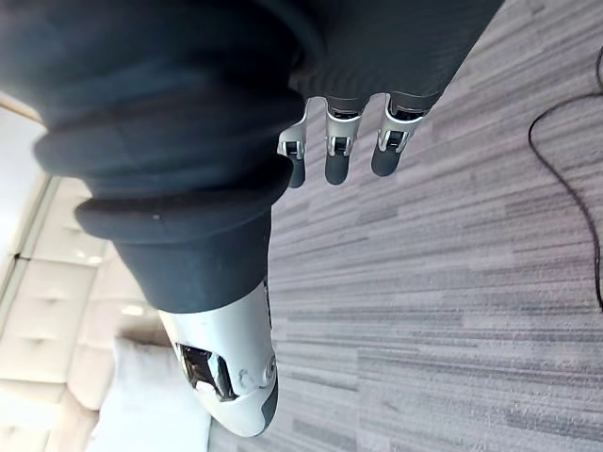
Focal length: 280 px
> I'd like to know which is nearer the camera: pixel (240, 225) or pixel (417, 222).
Pixel (240, 225)
> From the camera, how far is pixel (490, 269) (centimeters)? A rough figure will do. Write numbers in words.
Fifty-six centimetres
> How far do you reckon pixel (490, 269) is from pixel (417, 222) (centimeters)? A rough figure will do. Write numbers in words.
Nineteen centimetres
> Can you estimate how far pixel (426, 104) is from pixel (224, 379) (centimeters)? A rough figure will do. Write numbers in words.
Twelve centimetres
> What's the as-the-crow-flies distance from pixel (141, 254) to pixel (498, 314) (centimeters)? A rough figure will do. Write numbers in words.
Sixty-four centimetres
> How far is pixel (224, 379) from where the picture was taken (centimeters)? A rough figure will do. Write numbers in words.
Eight centimetres
